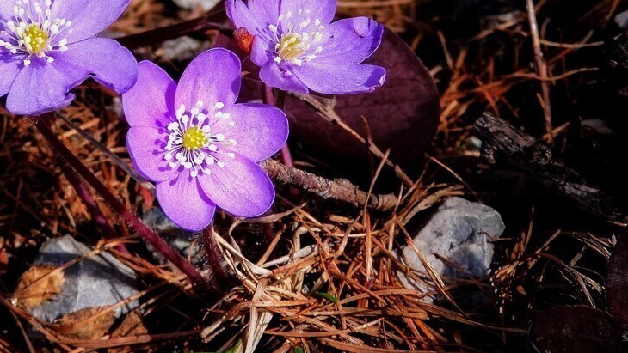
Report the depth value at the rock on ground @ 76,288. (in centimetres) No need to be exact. 11 centimeters or so.
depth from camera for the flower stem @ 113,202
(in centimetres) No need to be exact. The depth is 10 centimeters.
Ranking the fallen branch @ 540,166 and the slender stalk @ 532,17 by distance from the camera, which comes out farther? The slender stalk is farther.
